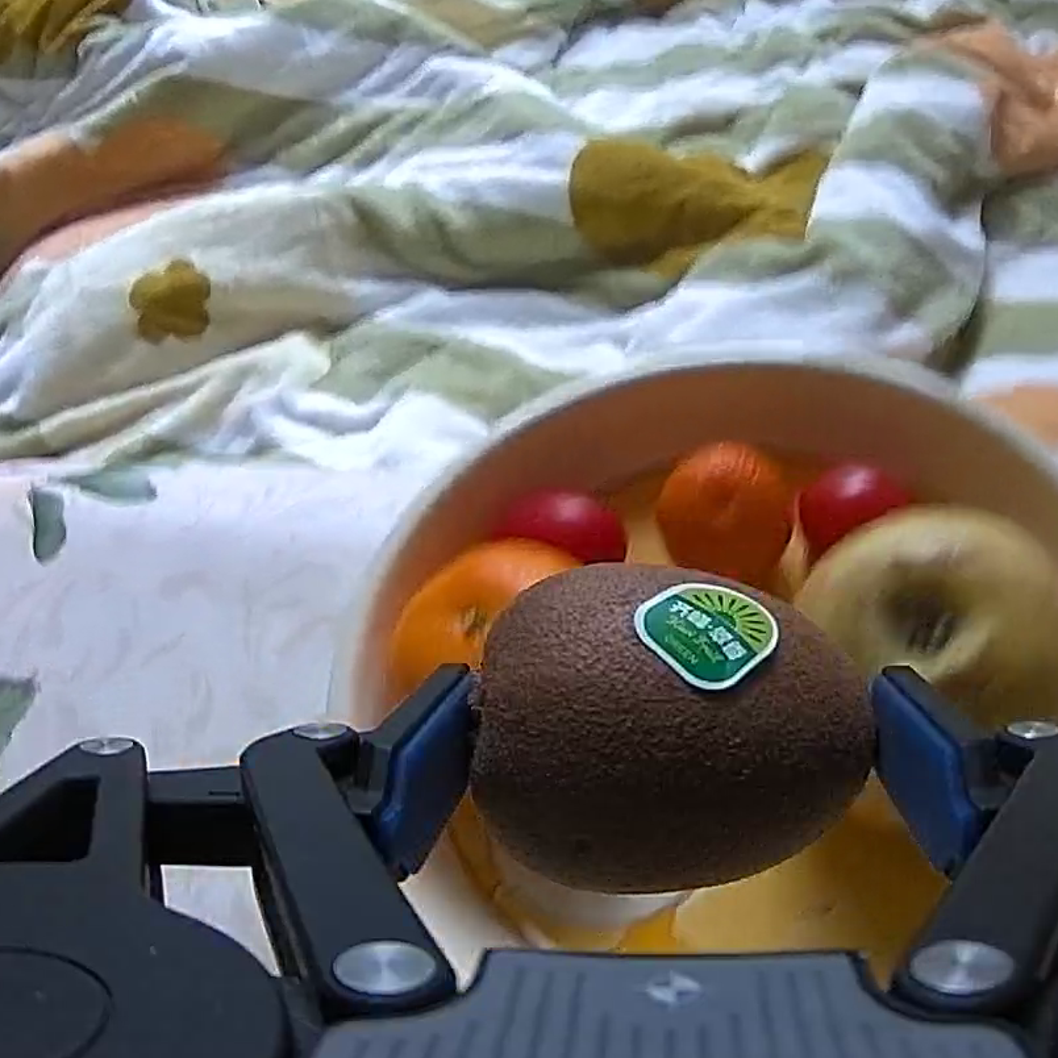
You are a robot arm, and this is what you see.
1. To reach the yellow-green apple, does the small tangerine need to go left or right, judging by the image?
right
2. Which direction, right or left, gets the small tangerine over to the cream ceramic bowl at pixel (1009, 484)?
right
3. The yellow-green apple doesn't move. Which way, right or left, does the green sticker need to travel in the image to reach it?
right
4. Compared with 0.031 m, is the green sticker wider?
no
